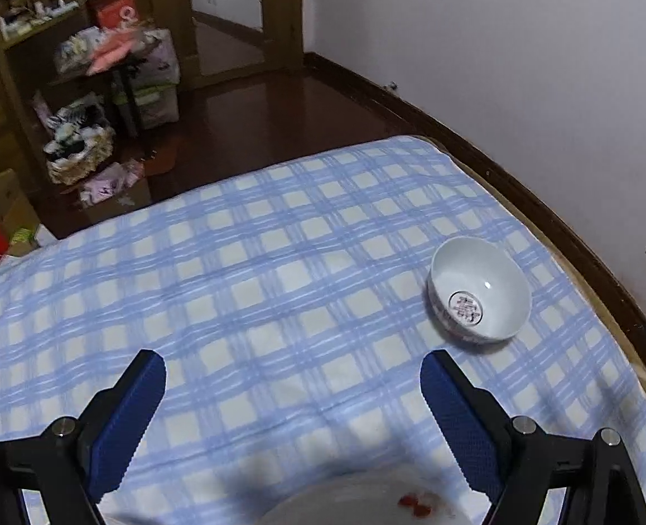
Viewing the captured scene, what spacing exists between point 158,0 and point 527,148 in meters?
1.757

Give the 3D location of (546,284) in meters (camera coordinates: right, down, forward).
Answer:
(0.289, 0.029, 0.374)

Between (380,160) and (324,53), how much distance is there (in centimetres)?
169.9

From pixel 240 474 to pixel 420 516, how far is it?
14.5cm

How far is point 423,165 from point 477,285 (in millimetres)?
235

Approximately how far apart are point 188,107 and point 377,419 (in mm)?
1750

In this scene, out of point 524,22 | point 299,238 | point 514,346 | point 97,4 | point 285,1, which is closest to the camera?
point 514,346

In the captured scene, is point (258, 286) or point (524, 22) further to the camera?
point (524, 22)

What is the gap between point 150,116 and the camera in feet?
4.233

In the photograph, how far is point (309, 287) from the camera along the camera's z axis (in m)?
0.346

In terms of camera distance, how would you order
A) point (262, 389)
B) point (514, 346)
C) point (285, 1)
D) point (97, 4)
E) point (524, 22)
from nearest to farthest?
point (262, 389) → point (514, 346) → point (524, 22) → point (97, 4) → point (285, 1)

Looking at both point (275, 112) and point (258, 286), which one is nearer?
point (258, 286)

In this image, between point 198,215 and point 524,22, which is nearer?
point 198,215

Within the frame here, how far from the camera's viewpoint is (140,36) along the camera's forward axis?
836 millimetres

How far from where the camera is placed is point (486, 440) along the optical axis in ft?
0.222

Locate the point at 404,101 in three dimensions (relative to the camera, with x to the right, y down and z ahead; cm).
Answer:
(38.5, -73.4, 143.4)

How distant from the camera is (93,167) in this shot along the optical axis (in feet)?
3.270

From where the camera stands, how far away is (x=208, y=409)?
0.264 m

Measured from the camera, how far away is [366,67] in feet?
5.082

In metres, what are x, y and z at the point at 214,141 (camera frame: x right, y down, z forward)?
(-0.453, -0.514, 1.342)

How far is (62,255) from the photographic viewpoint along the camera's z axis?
0.353 m

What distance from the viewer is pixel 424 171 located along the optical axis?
49.4 centimetres

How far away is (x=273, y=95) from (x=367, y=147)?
1.388 meters
